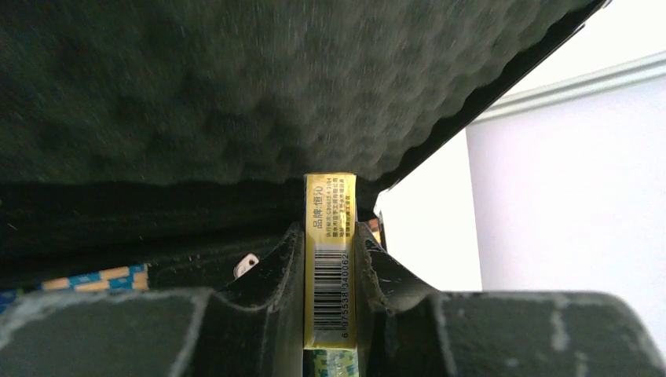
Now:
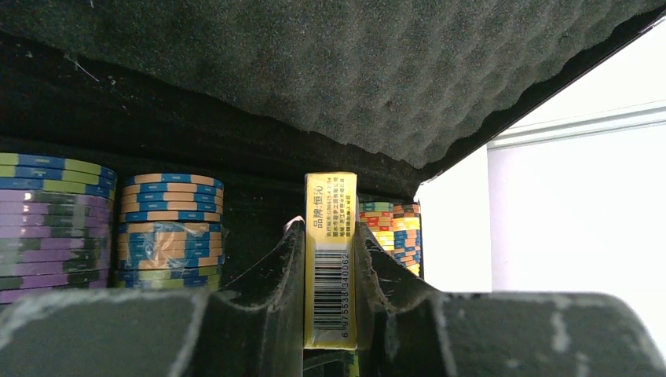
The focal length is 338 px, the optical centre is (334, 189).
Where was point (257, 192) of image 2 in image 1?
[184, 254]
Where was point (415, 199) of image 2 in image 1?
[376, 210]
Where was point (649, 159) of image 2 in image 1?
[629, 124]
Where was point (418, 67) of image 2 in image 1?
[337, 103]
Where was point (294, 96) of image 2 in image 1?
[207, 156]
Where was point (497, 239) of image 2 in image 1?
[484, 217]
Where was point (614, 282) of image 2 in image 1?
[599, 252]
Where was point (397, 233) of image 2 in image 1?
hidden
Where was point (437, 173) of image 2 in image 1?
[394, 182]
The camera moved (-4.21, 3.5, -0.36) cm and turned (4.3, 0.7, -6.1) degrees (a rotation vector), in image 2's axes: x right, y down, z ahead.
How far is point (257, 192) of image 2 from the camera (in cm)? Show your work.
Same point in image 1: (184, 254)
Lens distortion: small
Corrected for the turn = (184, 254) rotated by (-4.3, -0.7, 6.1) degrees = (169, 264)
Shift in x = 169 - 257 = -88 px
Pixels from centre = 169 - 334 = -165 px
Depth = (focal length × move right - pixels from centre × move ahead) / shift = (338 × (-4.21) - (-165) × (-0.36)) / (-88) = (-1422.98 - 59.4) / (-88) = -1482.38 / (-88) = 16.8 cm
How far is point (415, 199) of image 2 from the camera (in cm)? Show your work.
Same point in image 1: (376, 210)
Lens distortion: small
Corrected for the turn = (376, 210) rotated by (-4.3, -0.7, 6.1) degrees = (368, 240)
Shift in x = 368 - 415 = -47 px
Pixels from centre = 368 - 334 = 34 px
Depth = (focal length × move right - pixels from centre × move ahead) / shift = (338 × (-4.21) - 34 × (-0.36)) / (-47) = (-1422.98 - (-12.24)) / (-47) = -1410.74 / (-47) = 30.0 cm
